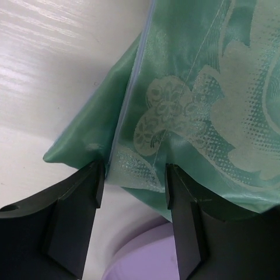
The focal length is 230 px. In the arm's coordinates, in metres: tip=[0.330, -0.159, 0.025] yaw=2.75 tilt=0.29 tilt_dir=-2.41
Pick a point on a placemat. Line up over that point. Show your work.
Placemat: pixel (236, 87)
Going straight down, the gripper lands at: (133, 167)
Error right in the image ≈ 0.060 m
Error up in the image ≈ 0.051 m
Image right, in the arm's axes = (cos(yaw), sin(yaw)) = (cos(2.75), sin(2.75)) = (-0.924, 0.382)
Image up, in the arm's axes = (-sin(yaw), cos(yaw)) = (-0.382, -0.924)
Move = error right × image right + error up × image up = 0.060 × (-0.924, 0.382) + 0.051 × (-0.382, -0.924) = (-0.075, -0.024) m
Goal = tip + move = (0.330, -0.159) + (-0.075, -0.024) = (0.255, -0.183) m
Length of the move = √((-0.075)² + (-0.024)²) = 0.079 m
Lined up before the move (within 0.02 m)? 0.079 ≥ 0.02, so no
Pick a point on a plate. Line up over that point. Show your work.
Plate: pixel (148, 256)
Going straight down, the gripper lands at: (133, 167)
Error right in the image ≈ 0.014 m
Error up in the image ≈ -0.127 m
Image right, in the arm's axes = (cos(yaw), sin(yaw)) = (cos(2.75), sin(2.75)) = (-0.924, 0.382)
Image up, in the arm's axes = (-sin(yaw), cos(yaw)) = (-0.382, -0.924)
Move = error right × image right + error up × image up = 0.014 × (-0.924, 0.382) + (-0.127) × (-0.382, -0.924) = (0.036, 0.123) m
Goal = tip + move = (0.330, -0.159) + (0.036, 0.123) = (0.366, -0.036) m
Length of the move = √(0.036² + 0.123²) = 0.128 m
Lined up before the move (within 0.02 m)? 0.128 ≥ 0.02, so no
